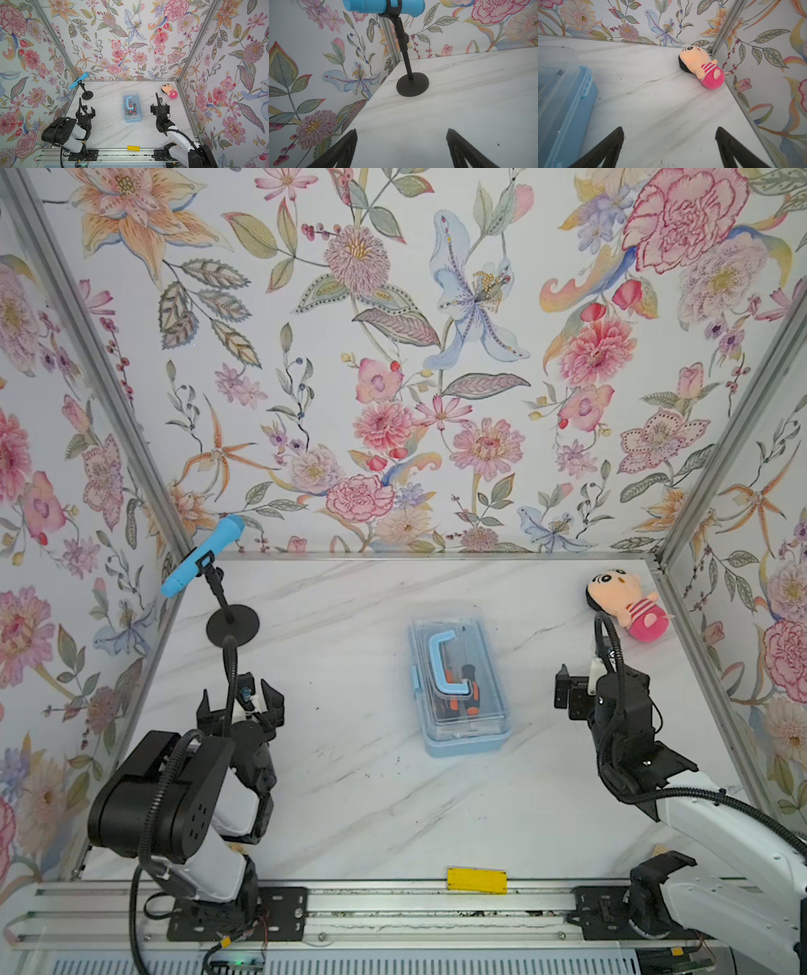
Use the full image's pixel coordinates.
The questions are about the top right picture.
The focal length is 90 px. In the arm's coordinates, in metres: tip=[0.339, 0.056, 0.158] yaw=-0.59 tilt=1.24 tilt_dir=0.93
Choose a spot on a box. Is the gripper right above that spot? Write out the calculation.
Box: pixel (564, 94)
Where the gripper would land: (658, 156)
Error right in the picture ≈ -0.178 m
Error up in the picture ≈ 0.070 m
Picture right, in the arm's axes = (cos(yaw), sin(yaw)) = (cos(-0.59), sin(-0.59)) = (0.831, -0.556)
Picture up, in the arm's axes = (-sin(yaw), cos(yaw)) = (0.556, 0.831)
Move = error right × picture right + error up × picture up = -0.178 × (0.831, -0.556) + 0.070 × (0.556, 0.831) = (-0.109, 0.157) m
Target = tip + move = (0.339, 0.056) + (-0.109, 0.157) = (0.230, 0.213) m
Distance to move = √((-0.109)² + 0.157²) = 0.191 m
Lined up (within 0.02 m)? 0.191 ≥ 0.02, so no
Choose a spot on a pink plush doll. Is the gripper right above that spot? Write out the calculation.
Pink plush doll: pixel (702, 68)
Where the gripper would land: (658, 156)
Error right in the picture ≈ 0.127 m
Error up in the picture ≈ 0.214 m
Picture right, in the arm's axes = (cos(yaw), sin(yaw)) = (cos(-0.59), sin(-0.59)) = (0.831, -0.556)
Picture up, in the arm's axes = (-sin(yaw), cos(yaw)) = (0.556, 0.831)
Move = error right × picture right + error up × picture up = 0.127 × (0.831, -0.556) + 0.214 × (0.556, 0.831) = (0.225, 0.107) m
Target = tip + move = (0.339, 0.056) + (0.225, 0.107) = (0.564, 0.163) m
Distance to move = √(0.225² + 0.107²) = 0.249 m
Lined up (within 0.02 m)? 0.249 ≥ 0.02, so no
